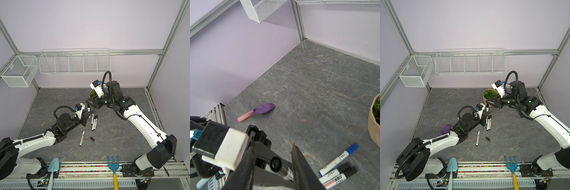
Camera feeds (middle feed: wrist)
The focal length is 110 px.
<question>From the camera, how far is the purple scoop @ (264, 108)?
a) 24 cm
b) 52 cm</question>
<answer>b) 52 cm</answer>
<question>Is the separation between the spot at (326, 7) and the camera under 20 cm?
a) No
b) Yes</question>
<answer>a) No</answer>
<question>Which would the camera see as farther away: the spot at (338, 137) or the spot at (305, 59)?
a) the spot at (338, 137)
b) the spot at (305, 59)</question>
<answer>b) the spot at (305, 59)</answer>
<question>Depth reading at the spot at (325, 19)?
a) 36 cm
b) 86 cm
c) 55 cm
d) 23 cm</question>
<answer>c) 55 cm</answer>
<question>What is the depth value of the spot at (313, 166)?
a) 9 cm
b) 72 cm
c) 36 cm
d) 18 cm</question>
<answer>c) 36 cm</answer>
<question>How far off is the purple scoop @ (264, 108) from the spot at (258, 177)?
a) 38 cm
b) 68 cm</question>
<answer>a) 38 cm</answer>
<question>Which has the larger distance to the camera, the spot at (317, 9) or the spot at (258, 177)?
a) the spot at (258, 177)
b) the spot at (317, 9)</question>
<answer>b) the spot at (317, 9)</answer>
